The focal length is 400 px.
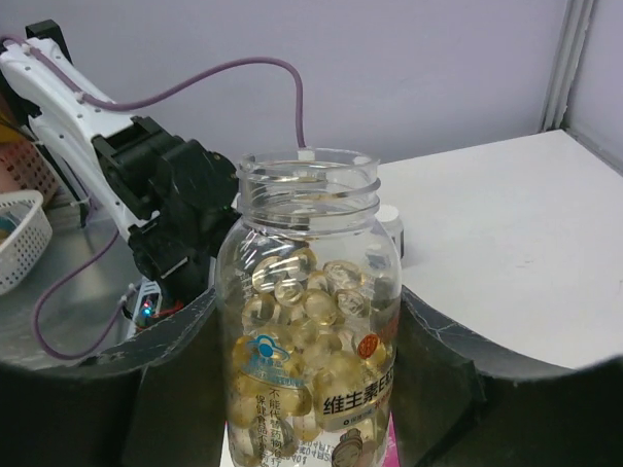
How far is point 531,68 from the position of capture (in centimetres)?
80.0

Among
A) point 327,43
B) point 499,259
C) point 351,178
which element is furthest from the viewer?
point 327,43

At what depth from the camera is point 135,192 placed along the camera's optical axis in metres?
0.39

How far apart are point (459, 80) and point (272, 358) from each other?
0.84m

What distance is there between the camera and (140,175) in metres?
0.39

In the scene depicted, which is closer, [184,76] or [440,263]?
[440,263]

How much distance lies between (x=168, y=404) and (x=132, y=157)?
1.190ft

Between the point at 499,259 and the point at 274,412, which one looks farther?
the point at 499,259

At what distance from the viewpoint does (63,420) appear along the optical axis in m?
0.05

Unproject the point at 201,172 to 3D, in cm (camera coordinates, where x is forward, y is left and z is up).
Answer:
(33.4, 9.1, 5.1)

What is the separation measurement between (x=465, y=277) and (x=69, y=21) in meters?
0.75

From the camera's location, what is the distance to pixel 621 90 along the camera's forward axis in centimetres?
69.6

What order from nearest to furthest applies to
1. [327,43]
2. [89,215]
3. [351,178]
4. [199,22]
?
[351,178], [199,22], [327,43], [89,215]

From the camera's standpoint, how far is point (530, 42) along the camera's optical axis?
76.7 centimetres

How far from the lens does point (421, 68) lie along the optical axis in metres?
0.78

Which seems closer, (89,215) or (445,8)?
(445,8)

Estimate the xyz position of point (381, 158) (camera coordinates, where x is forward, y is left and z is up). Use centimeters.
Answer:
(88.9, -15.5, 16.5)

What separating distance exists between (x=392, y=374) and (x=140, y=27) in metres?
0.75

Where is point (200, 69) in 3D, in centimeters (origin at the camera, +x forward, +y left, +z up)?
(73.2, 20.2, 29.9)

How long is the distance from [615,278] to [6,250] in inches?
36.36

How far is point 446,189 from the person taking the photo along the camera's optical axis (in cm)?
73.3

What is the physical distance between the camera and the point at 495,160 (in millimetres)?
779

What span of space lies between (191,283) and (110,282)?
0.19m
